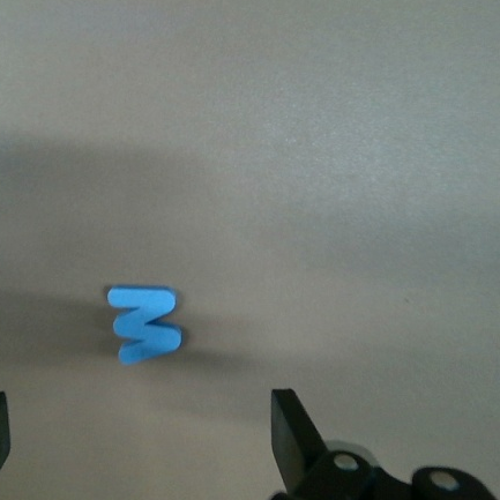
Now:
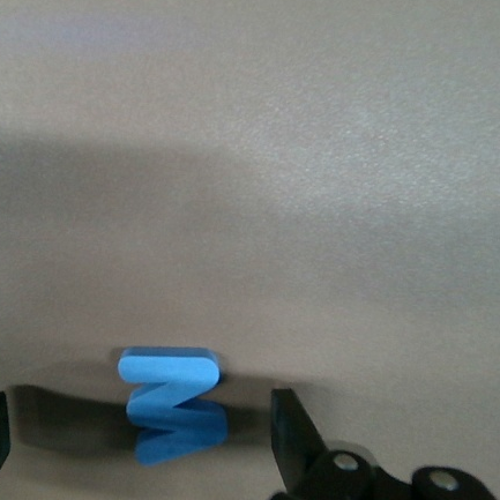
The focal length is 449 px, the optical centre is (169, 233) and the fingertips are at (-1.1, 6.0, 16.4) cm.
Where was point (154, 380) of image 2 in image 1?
[131, 306]
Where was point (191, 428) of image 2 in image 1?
[156, 339]
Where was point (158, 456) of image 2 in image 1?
[133, 358]
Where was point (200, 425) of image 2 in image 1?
[163, 337]
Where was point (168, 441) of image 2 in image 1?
[140, 348]
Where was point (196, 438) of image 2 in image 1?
[160, 345]
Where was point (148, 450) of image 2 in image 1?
[126, 354]
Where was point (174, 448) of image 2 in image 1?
[144, 352]
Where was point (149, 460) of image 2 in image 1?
[127, 360]
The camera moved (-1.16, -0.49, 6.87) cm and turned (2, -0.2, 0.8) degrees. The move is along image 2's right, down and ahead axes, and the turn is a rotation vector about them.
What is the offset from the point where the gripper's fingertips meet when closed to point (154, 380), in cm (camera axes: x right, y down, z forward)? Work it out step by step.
Match in image 1: (131, 306)
Lens distortion: small
Without the rotation = (131, 306) rotated by (-2, 0.2, -0.8) degrees = (133, 323)
Parallax in y = 323 − 380 = -57 px
Pixels from centre = 323 − 233 = 90 px
Depth = (focal length × move down − pixels from centre × move ahead) ÷ parallax = (449 × (-0.49) − 90 × 6.87) ÷ (-57) = (-220.01 − 618.3) ÷ (-57) = -838.31 ÷ (-57) = 14.7 cm
Right of the camera = (x − centre x) × depth ÷ focal length = (154 − 169) × 14.7 ÷ 449 = -0.5 cm
Down from the camera = (y − centre y) × depth ÷ focal length = (380 − 233) × 14.7 ÷ 449 = 4.8 cm
From the fingertips = (right, down, depth) − fingertips = (-0.5, 4.8, 14.7) − (-1.1, 6.0, 16.4) = (0.6, -1.2, -1.7) cm
Between the fingers? maybe
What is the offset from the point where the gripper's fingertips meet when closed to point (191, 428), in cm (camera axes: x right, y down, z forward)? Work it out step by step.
Match in image 1: (156, 339)
Lens distortion: small
Without the rotation = (156, 339) rotated by (-2, 0.2, -0.8) degrees = (159, 356)
Parallax in y = 356 − 428 = -72 px
Pixels from centre = 356 − 233 = 123 px
Depth = (focal length × move down − pixels from centre × move ahead) ÷ parallax = (449 × (-0.49) − 123 × 6.87) ÷ (-72) = (-220.01 − 845.01) ÷ (-72) = -1065.02 ÷ (-72) = 14.8 cm
Right of the camera = (x − centre x) × depth ÷ focal length = (191 − 169) × 14.8 ÷ 449 = 0.7 cm
Down from the camera = (y − centre y) × depth ÷ focal length = (428 − 233) × 14.8 ÷ 449 = 6.4 cm
From the fingertips = (right, down, depth) − fingertips = (0.7, 6.4, 14.8) − (-1.1, 6.0, 16.4) = (1.8, 0.4, -1.6) cm
Between the fingers? yes
